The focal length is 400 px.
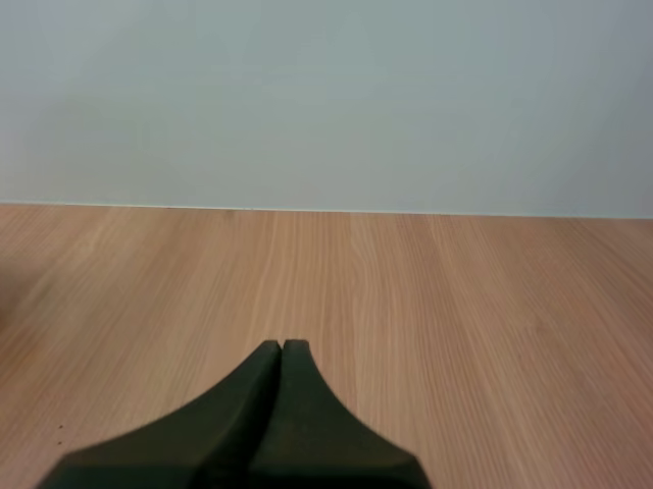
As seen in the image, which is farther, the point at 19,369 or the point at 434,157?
the point at 434,157

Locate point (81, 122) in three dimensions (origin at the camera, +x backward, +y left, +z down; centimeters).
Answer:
(-38.2, 24.2, -12.3)

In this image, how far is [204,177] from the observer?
41.4 centimetres

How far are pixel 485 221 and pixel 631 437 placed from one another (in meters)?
0.237

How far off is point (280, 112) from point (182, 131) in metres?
0.099

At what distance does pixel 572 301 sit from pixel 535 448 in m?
0.149

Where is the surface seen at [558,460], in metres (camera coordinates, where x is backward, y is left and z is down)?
(-0.218, -0.128, 0.118)

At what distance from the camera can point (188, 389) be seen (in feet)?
0.820

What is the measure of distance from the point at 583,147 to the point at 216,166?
0.365 meters

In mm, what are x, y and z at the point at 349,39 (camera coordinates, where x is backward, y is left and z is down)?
(-332, -17, -177)

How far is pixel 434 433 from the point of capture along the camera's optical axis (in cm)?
22.9

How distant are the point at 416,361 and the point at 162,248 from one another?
0.831 ft

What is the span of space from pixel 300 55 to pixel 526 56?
0.640 feet

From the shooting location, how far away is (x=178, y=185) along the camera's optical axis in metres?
0.420

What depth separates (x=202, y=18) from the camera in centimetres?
32.6

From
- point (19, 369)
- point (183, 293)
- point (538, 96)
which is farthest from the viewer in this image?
point (538, 96)

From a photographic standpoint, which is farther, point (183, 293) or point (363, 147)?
point (363, 147)

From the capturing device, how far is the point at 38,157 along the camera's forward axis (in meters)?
0.405

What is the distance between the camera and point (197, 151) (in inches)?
15.60

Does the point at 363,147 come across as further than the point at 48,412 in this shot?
Yes

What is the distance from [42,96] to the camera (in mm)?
367

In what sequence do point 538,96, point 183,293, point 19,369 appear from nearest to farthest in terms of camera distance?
point 19,369 < point 183,293 < point 538,96

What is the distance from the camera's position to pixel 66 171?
1.357 ft
